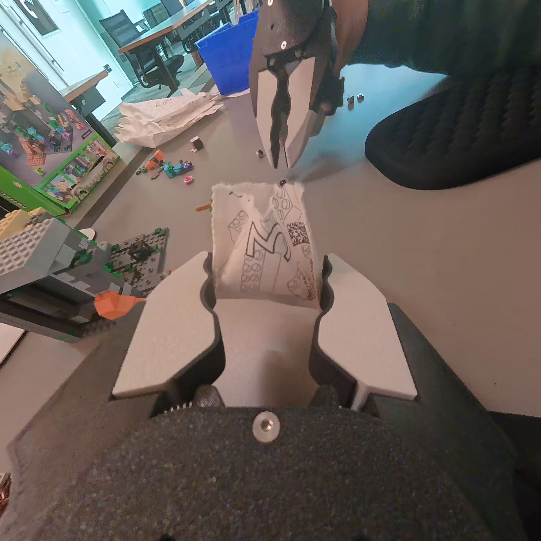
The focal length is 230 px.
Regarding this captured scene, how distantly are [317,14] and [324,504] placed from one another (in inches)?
11.82

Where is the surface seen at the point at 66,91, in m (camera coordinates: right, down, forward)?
(-1.394, -1.221, 1.548)

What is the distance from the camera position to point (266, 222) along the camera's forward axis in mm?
96

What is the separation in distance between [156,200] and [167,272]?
6.88 inches

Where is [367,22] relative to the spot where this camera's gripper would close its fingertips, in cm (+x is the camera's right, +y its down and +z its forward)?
(9.8, -23.9, 8.4)

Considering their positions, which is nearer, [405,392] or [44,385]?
[405,392]

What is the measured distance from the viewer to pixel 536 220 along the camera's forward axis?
0.158m

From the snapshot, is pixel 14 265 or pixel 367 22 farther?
pixel 367 22

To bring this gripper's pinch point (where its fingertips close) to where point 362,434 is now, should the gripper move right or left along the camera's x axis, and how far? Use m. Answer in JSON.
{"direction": "right", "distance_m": 0.021}

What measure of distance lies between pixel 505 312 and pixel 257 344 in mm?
156

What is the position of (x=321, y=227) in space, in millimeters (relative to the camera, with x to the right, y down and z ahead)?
(49, -41, 216)

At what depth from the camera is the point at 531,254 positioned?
148 millimetres

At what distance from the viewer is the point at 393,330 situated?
0.255 feet

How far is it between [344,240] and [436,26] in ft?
0.760

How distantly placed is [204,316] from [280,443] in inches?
1.87

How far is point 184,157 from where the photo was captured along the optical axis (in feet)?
1.347

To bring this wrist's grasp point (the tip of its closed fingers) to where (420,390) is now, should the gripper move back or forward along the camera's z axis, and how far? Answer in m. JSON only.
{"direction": "back", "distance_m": 0.083}

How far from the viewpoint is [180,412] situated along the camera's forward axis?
5.1 centimetres

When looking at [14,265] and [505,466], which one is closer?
[505,466]

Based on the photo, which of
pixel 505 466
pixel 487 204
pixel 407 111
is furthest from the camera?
pixel 407 111

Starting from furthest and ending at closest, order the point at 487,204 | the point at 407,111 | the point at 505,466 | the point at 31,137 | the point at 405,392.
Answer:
the point at 31,137, the point at 407,111, the point at 487,204, the point at 505,466, the point at 405,392

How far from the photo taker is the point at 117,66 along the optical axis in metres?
4.770

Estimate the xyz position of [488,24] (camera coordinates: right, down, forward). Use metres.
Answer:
(0.199, -0.225, 0.207)

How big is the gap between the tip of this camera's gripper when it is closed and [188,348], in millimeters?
84

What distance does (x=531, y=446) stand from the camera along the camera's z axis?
0.091 meters

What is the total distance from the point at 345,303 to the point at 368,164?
0.716 ft

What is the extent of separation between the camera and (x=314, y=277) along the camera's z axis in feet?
0.350
